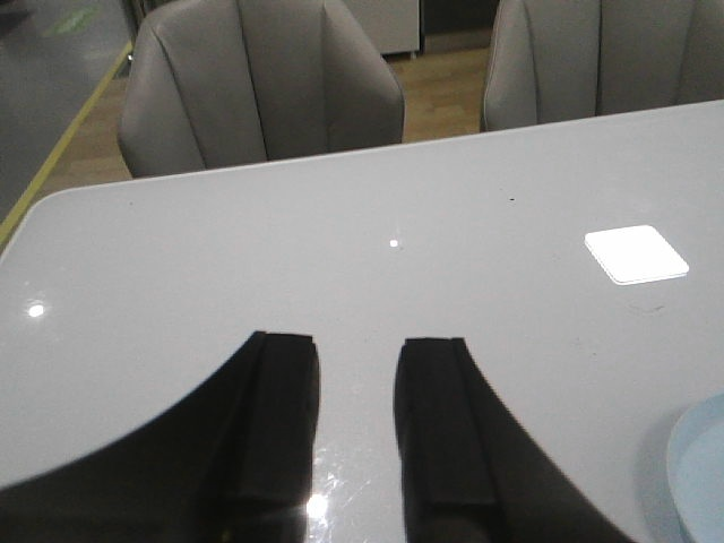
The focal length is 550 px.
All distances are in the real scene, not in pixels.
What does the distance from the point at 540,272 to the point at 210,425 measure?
53.3 cm

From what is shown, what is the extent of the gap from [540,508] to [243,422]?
4.4 cm

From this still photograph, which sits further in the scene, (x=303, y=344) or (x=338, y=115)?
(x=338, y=115)

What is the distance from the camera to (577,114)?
3.281 feet

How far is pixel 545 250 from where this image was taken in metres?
0.60

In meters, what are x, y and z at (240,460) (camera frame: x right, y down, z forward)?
(-0.017, 0.030, 0.078)

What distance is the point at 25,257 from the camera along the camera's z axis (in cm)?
66.6

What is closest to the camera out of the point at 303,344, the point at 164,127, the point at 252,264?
the point at 303,344

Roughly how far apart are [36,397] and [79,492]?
512 mm

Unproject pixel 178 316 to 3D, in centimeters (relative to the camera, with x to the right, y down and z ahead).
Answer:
(-18.7, 7.1, 56.3)

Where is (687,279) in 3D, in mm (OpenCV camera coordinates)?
(316, 33, 545)

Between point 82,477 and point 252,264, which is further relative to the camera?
point 252,264

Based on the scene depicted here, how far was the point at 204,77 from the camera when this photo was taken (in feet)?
3.20

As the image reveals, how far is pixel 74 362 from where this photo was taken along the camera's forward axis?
52.4 centimetres

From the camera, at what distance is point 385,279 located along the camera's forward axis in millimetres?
581

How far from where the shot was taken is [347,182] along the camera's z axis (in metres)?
0.74

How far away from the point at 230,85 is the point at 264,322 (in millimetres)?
598

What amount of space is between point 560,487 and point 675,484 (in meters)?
0.37

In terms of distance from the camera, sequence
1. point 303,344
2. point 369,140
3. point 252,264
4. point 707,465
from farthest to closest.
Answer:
point 369,140 > point 252,264 > point 707,465 > point 303,344

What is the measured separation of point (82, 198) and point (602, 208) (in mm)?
674

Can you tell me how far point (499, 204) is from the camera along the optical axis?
67.4 cm

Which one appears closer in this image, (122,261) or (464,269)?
(464,269)

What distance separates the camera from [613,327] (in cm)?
50.4
